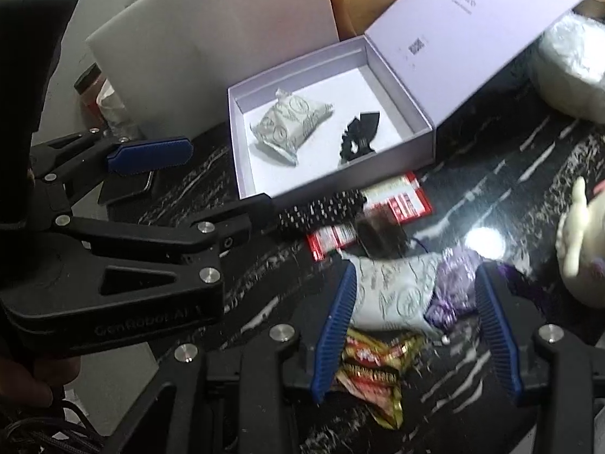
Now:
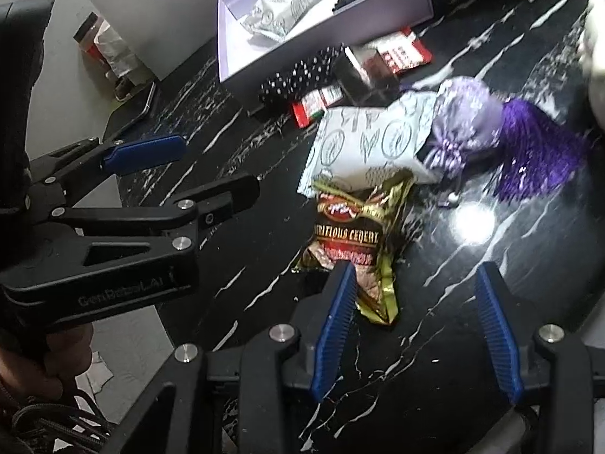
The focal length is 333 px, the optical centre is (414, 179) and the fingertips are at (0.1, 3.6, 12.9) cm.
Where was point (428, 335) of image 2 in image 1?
[423, 434]
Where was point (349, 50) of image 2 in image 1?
[364, 201]
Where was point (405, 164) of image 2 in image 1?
[417, 325]
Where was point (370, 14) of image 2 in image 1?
[382, 164]
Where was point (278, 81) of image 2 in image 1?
[296, 216]
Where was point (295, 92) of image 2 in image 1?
[311, 227]
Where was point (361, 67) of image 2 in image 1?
[374, 220]
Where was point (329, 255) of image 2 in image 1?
[357, 387]
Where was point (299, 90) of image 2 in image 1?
[314, 225]
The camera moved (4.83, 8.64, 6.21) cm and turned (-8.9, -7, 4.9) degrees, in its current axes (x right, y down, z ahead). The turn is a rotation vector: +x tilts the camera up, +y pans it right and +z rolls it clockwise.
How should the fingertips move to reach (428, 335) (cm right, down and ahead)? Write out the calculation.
Match in image 1: (423, 434)
Lens distortion: too large to triangulate
Depth by eye ≈ 20.5 cm
Right of the camera ≈ 0.9 cm
Down from the camera ≈ 10.4 cm
Offset = (right, down, depth) − fingertips = (0.9, 10.4, 20.5) − (0.1, 3.6, 12.9) = (0.8, 6.8, 7.6) cm
Is that point where the fingertips would close? no
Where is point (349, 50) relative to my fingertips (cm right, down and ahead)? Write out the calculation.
Match in image 1: (364, 201)
Lens distortion: too large to triangulate
Depth by eye ≈ 27.6 cm
Right of the camera ≈ -5.9 cm
Down from the camera ≈ -11.5 cm
Offset = (right, down, depth) − fingertips = (-5.9, -11.5, 27.6) − (0.1, 3.6, 12.9) = (-6.0, -15.1, 14.7) cm
Is that point where the fingertips would close? no
